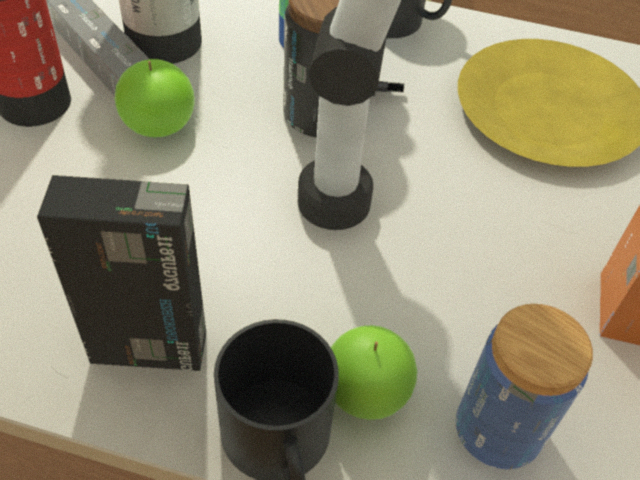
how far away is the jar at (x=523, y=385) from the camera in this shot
roughly 49.9 centimeters
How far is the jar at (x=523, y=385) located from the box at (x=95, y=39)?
roughly 59.7 centimeters
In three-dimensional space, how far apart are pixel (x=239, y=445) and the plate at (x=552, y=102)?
roughly 54.2 centimeters
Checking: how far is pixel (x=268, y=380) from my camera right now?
roughly 62.5 centimeters
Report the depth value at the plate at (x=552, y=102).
roughly 86.3 centimeters
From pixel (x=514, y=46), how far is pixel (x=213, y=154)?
roughly 38.4 centimeters
